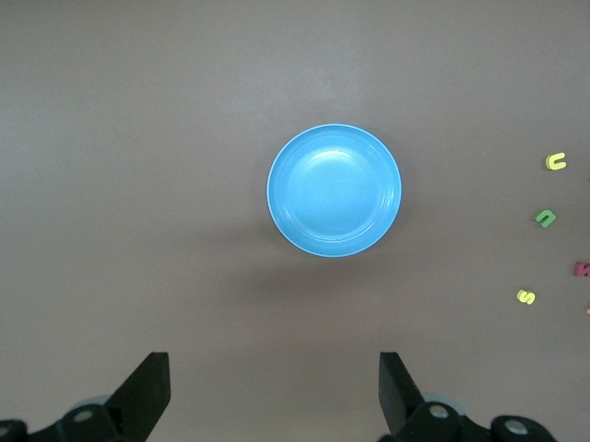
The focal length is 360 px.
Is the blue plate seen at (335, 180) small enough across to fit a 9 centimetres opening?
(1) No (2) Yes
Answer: (1) No
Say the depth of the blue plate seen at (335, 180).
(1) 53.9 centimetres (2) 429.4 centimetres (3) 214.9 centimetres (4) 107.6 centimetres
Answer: (1) 53.9 centimetres
